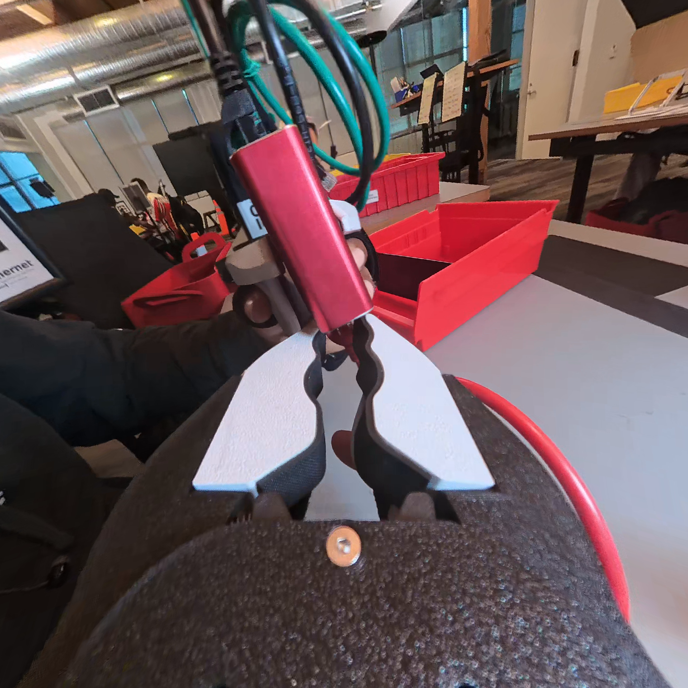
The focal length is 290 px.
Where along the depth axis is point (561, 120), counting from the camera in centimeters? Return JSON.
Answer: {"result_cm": 411.8}
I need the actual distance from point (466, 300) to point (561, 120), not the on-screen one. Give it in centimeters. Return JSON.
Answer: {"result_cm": 570.4}
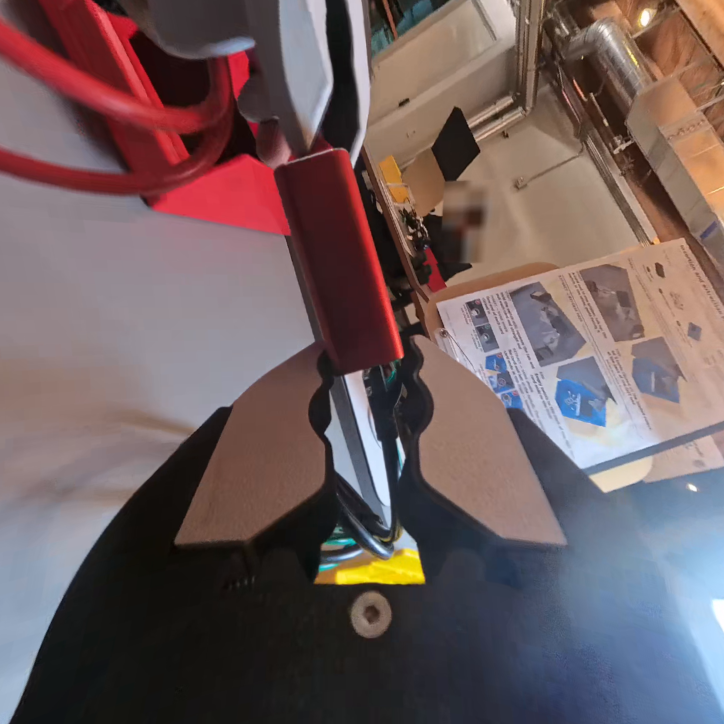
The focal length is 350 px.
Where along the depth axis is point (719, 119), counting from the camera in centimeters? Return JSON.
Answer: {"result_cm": 286.8}
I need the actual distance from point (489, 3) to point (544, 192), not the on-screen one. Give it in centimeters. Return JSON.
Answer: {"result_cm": 245.0}
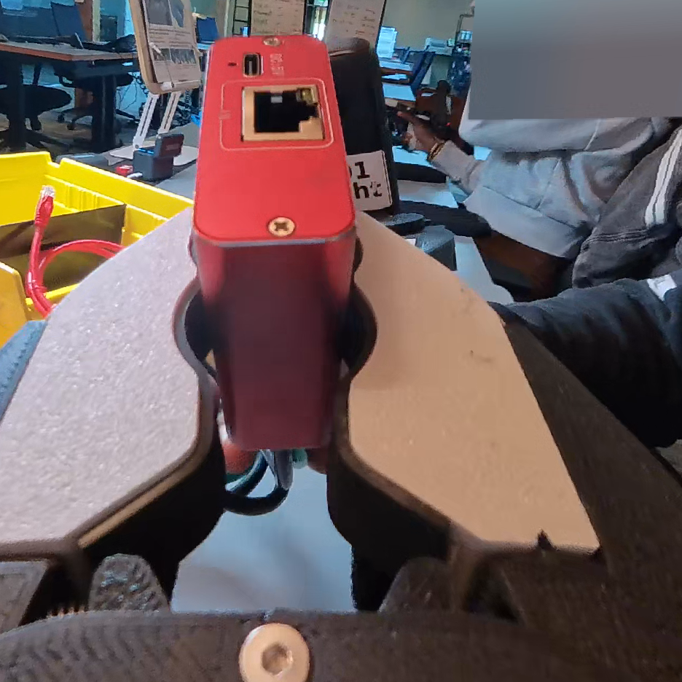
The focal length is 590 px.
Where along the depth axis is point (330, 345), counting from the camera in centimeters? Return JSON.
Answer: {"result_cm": 10.8}
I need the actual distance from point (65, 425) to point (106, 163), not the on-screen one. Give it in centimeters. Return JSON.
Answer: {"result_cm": 93.4}
